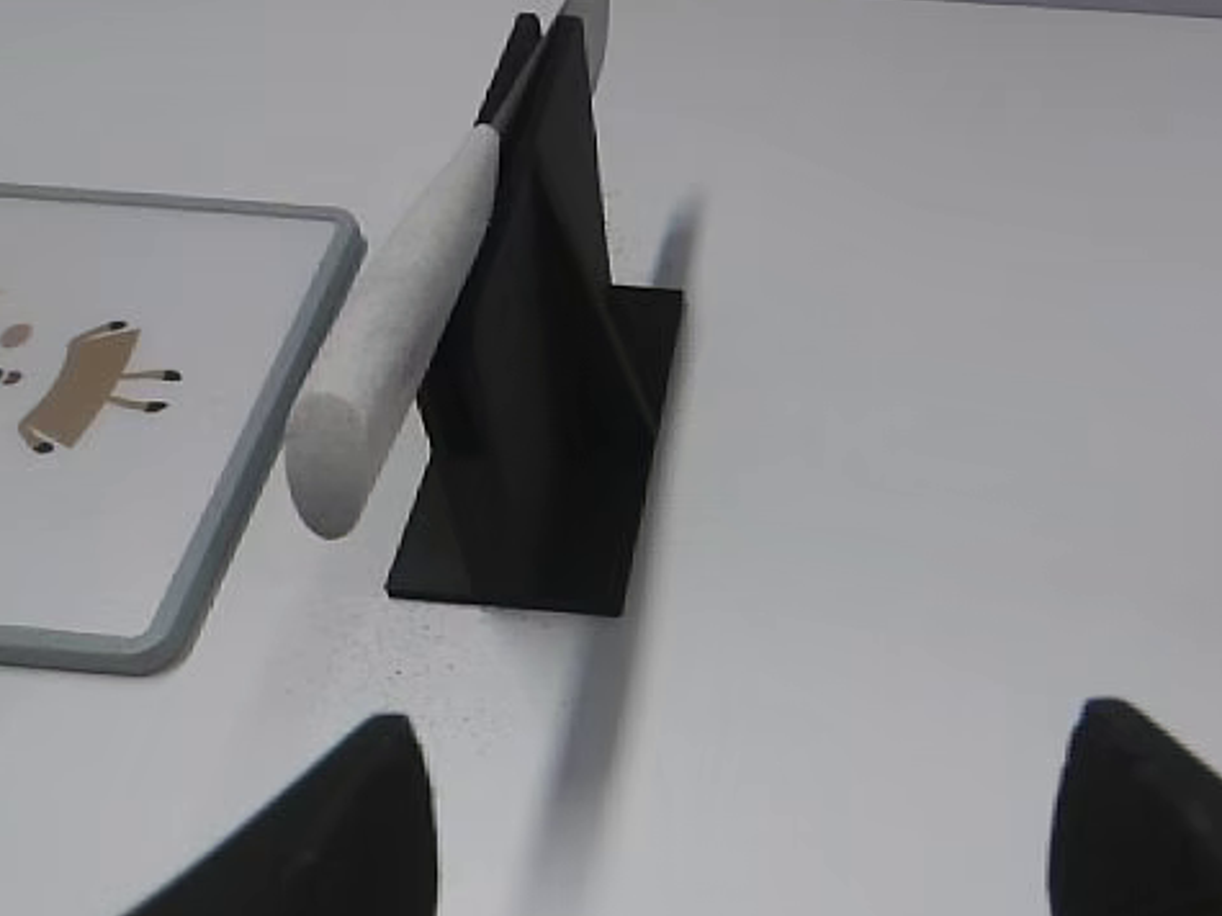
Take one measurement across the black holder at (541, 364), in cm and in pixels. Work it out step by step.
Physical size ≈ 17.1 cm
Opposite edges: (500, 605), (596, 134)
Size in pixels = √((596 - 500)² + (605 - 134)²) = 481 px
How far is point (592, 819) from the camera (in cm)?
37.7
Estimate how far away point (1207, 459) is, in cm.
46.8
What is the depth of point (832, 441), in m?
0.47
